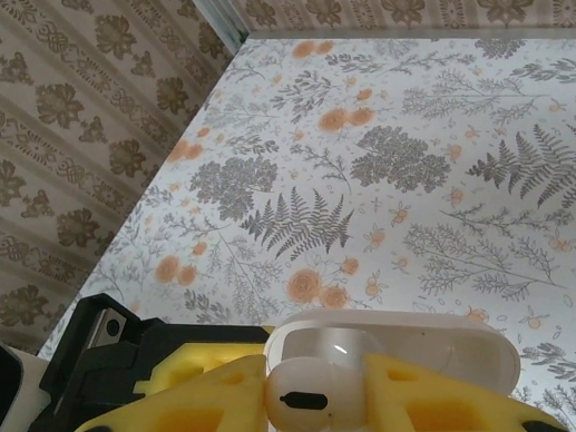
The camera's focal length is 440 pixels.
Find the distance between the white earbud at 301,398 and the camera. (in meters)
0.085 m or so.
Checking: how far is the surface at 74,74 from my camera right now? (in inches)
26.2 in, roughly.
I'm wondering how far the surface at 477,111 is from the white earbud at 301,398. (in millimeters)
It's about 487 mm.
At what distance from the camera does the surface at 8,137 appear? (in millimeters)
Somewhere near 620 mm.
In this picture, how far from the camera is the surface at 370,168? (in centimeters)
52.5 cm from the camera.
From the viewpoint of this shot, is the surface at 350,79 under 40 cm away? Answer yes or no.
no
